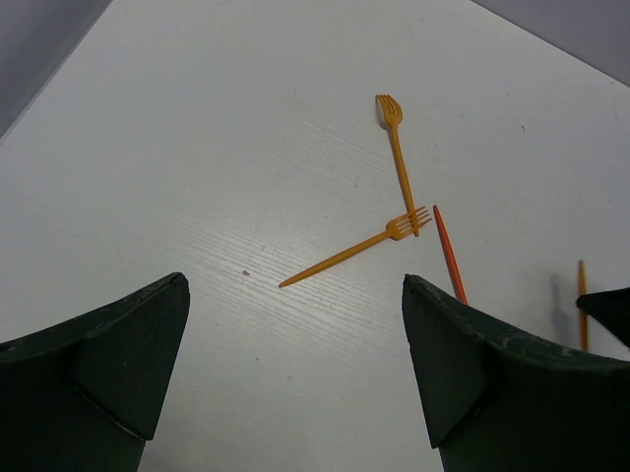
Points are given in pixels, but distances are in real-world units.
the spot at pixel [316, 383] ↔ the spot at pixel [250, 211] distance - 17.5 centimeters.
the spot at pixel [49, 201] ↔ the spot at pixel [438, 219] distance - 38.9 centimeters.
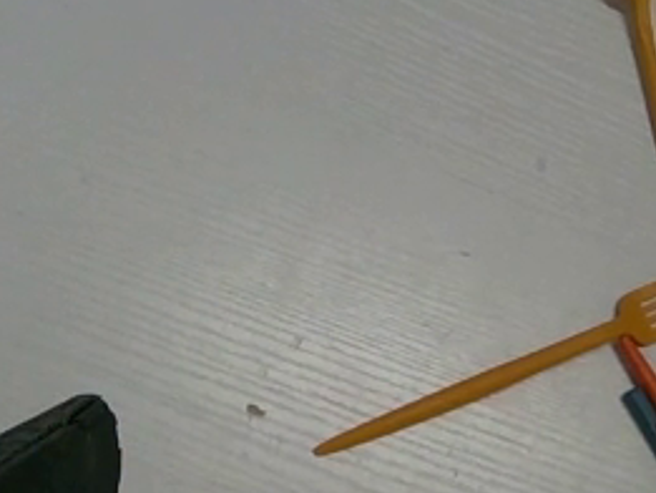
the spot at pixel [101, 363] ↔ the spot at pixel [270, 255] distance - 7.2 centimeters.
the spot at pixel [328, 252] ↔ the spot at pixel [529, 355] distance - 8.6 centimeters.
